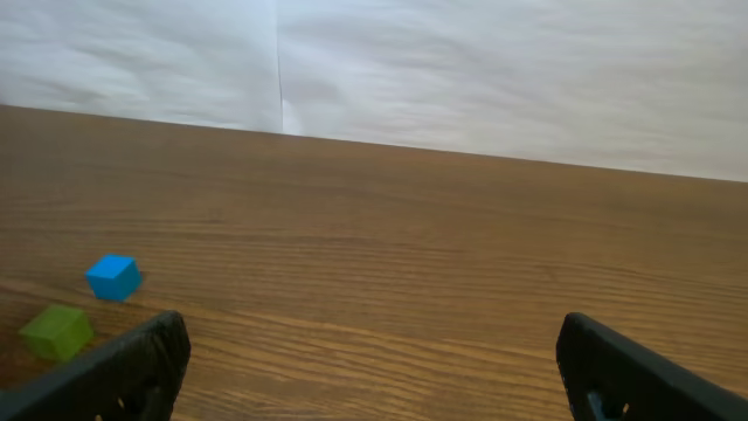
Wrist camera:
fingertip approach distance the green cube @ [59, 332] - 11.3 cm.
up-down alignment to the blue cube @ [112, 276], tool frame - Down by 12.0 cm.
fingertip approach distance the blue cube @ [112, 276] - 17.4 cm.
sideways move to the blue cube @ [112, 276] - Left by 21.8 cm.
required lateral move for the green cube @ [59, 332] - Left.
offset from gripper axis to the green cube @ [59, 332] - Left by 21.6 cm and down by 12.0 cm.
